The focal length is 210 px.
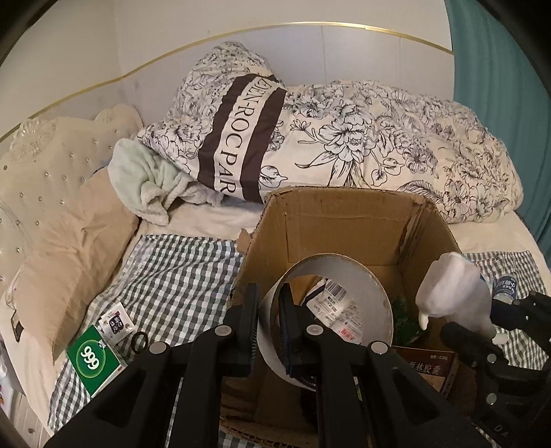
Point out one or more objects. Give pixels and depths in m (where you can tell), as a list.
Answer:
- open cardboard box (344, 213): 0.272 m
- green box (96, 358)
- wide white cardboard ring (364, 285)
- plush toy (455, 292)
- sachet (115, 324): 0.285 m
- checked cloth (179, 275): 0.365 m

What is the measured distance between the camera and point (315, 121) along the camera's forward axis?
358mm

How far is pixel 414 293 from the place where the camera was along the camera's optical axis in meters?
0.254

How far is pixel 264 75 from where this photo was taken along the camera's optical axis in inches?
19.94

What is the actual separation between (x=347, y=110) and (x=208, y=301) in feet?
1.567

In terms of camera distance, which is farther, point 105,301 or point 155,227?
point 155,227

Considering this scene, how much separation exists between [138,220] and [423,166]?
0.721 meters

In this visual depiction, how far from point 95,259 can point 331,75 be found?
1162mm

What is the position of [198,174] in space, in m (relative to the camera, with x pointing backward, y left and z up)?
(-0.405, 0.139, 0.125)

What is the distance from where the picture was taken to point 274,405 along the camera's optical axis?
0.197 metres

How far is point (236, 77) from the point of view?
39.6 cm

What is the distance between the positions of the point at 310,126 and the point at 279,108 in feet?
0.247

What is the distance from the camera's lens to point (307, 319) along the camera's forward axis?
8.6 cm

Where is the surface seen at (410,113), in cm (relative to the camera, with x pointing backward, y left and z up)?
(-43.8, -42.0, 36.1)

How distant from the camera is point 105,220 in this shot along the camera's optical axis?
407 mm

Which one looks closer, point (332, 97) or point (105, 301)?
point (105, 301)

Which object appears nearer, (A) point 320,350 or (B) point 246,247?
(A) point 320,350

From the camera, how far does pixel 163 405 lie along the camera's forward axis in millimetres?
46
